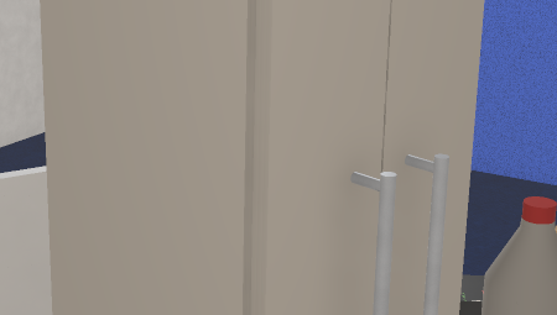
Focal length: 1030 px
[request] From where this photo was taken, how far away is the bottle at [530, 313] in centimeters?
[reply] 91.9 cm
[request] Camera distance of the surface at [193, 281] in centimeters?
[reply] 71.9 cm
[request] Give me the range from the camera to the surface at [271, 24]. Answer in centimeters.
[reply] 62.3 cm
[request] What depth would a depth sensor at the camera report for the surface at [311, 96] in centimeters?
[reply] 66.3 cm
[request] Give the depth of the surface at [425, 255] relative to the camera. Answer in centimeters.
[reply] 80.1 cm
[request] In this photo, does the surface at [478, 279] lie less than 74 cm from the point the shot was taken from? Write 1 for yes and 0 for no.
[reply] 0
